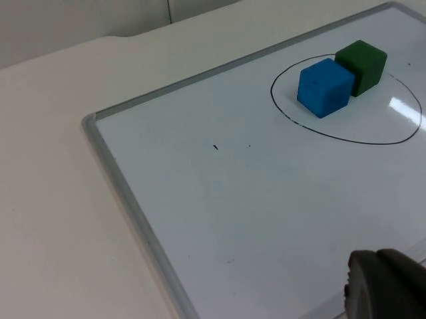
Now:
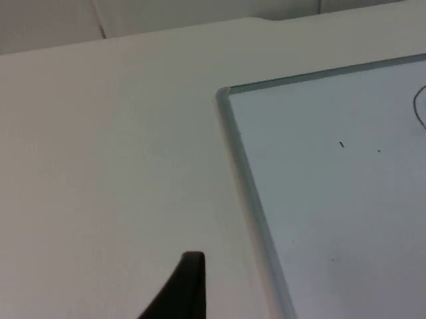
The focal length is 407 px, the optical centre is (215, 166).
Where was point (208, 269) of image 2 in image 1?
[108, 310]
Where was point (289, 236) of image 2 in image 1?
[183, 250]
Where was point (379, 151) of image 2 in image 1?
[249, 146]
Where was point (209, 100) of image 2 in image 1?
[75, 130]
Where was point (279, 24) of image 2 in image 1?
[134, 39]
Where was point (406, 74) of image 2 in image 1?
[260, 69]
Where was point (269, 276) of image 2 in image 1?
[172, 298]
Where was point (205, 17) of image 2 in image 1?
[54, 44]
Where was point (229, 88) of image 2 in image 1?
[95, 113]
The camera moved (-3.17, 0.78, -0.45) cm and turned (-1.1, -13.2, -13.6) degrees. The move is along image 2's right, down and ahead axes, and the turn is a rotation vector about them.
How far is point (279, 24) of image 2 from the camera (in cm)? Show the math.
In image 1: (134, 39)
Lens distortion: small
Corrected for the turn = (134, 39) rotated by (1.1, 13.2, 13.6) degrees = (261, 27)
Disparity in x = 261 − 279 = -18 px
Pixels from centre = 261 − 215 = 46 px
Depth = (focal length × move right − pixels from centre × move ahead) / disparity = (407 × (-3.17) − 46 × (-0.45)) / (-18) = (-1290.19 − (-20.7)) / (-18) = -1269.49 / (-18) = 70.5 cm
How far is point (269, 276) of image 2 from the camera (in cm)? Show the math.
In image 1: (172, 298)
Lens distortion: small
Corrected for the turn = (172, 298) rotated by (1.1, 13.2, 13.6) degrees = (237, 286)
Disparity in x = 237 − 269 = -32 px
Pixels from centre = 237 − 215 = 22 px
Depth = (focal length × move right − pixels from centre × move ahead) / disparity = (407 × (-3.17) − 22 × (-0.45)) / (-32) = (-1290.19 − (-9.9)) / (-32) = -1280.29 / (-32) = 40.0 cm
